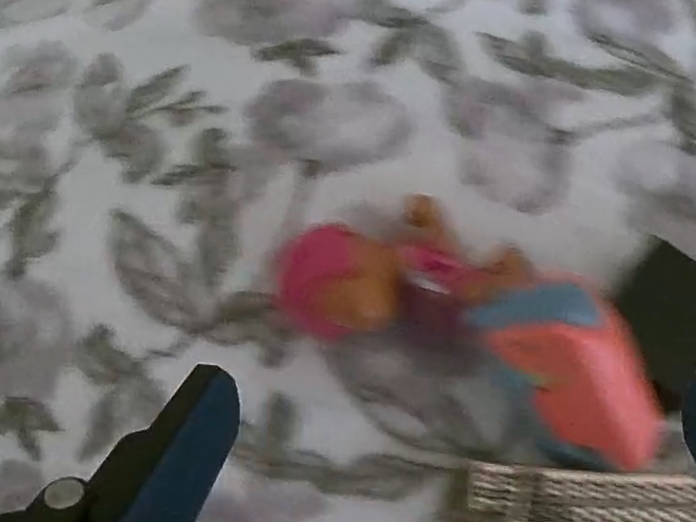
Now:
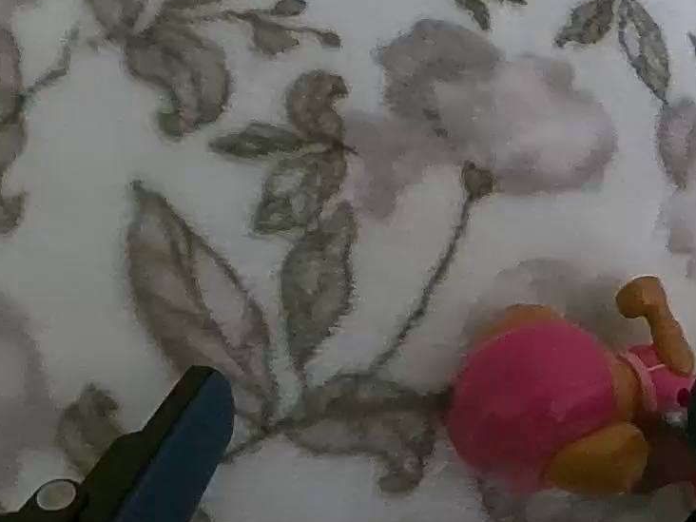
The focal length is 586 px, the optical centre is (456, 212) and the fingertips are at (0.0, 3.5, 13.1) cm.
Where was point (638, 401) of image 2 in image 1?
[395, 273]
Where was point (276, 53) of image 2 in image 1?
[185, 124]
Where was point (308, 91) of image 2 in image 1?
[203, 141]
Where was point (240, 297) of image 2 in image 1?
[173, 259]
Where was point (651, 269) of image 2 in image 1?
[430, 192]
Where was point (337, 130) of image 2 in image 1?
[222, 159]
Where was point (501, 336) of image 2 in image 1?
[298, 245]
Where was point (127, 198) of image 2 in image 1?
[110, 219]
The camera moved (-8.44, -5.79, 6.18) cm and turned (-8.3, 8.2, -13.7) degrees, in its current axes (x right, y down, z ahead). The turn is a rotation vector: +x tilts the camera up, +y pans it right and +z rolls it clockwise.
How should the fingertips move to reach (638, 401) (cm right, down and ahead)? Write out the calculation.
Same point in image 1: (395, 273)
Lens distortion: large, but it has little effect on this depth
Without the rotation = (395, 273) rotated by (8.3, -8.2, 13.7) degrees = (306, 162)
Shift in x = 306 - 638 = -332 px
Pixels from centre = 306 - 456 = -150 px
Depth = (focal length * move right - pixels from centre * move ahead) / shift = (586 * (-8.44) - (-150) * 6.18) / (-332) = (-4945.84 - (-927)) / (-332) = -4018.84 / (-332) = 12.1 cm
Right of the camera ~ 4.0 cm
Down from the camera ~ 4.2 cm
From the fingertips = (right, down, depth) - fingertips = (4.0, 4.2, 12.1) - (0.0, 3.5, 13.1) = (4.0, 0.7, -1.0) cm
Between the fingers? maybe
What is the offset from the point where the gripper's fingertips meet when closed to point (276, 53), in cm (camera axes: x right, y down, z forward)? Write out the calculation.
Same point in image 1: (185, 124)
Lens distortion: too large to triangulate
Depth ~ 13.8 cm
Right of the camera ~ -4.5 cm
Down from the camera ~ -4.0 cm
From the fingertips = (right, down, depth) - fingertips = (-4.5, -4.0, 13.8) - (0.0, 3.5, 13.1) = (-4.5, -7.5, 0.7) cm
Between the fingers? no
